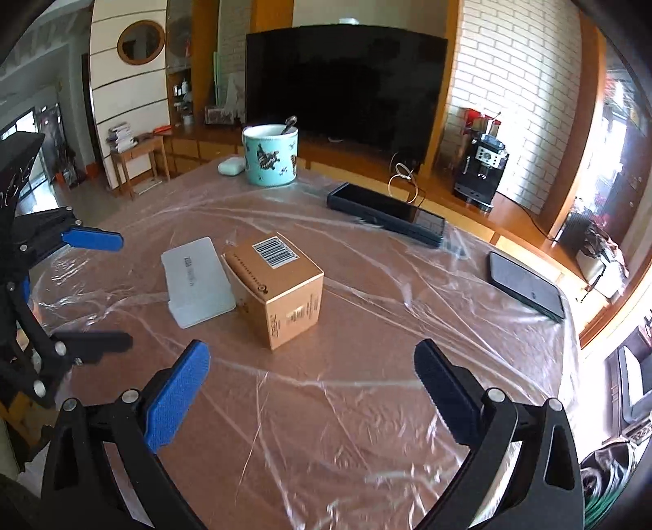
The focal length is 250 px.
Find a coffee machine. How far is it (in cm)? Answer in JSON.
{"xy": [483, 171], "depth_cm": 92.9}
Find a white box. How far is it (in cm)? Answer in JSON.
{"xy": [198, 281], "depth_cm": 19.0}
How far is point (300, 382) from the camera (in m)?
0.164
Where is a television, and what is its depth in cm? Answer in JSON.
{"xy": [346, 82], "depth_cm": 106.8}
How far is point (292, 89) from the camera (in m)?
1.229
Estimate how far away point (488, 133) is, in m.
0.958
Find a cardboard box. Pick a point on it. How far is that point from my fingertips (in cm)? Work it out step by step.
Where the fingertips would meet: at (315, 344), depth ≈ 12.9 cm
Cardboard box: at (277, 285), depth ≈ 14.9 cm
Ahead = object depth − fingertip depth = 14.9 − 12.9 = 2.0 cm
Right of the fingertips ≈ -2.3 cm
Down from the fingertips ≈ -3.0 cm
Total distance = √(ahead² + right² + down²) = √(2.0² + (-2.3)² + (-3.0)²) = 4.3 cm
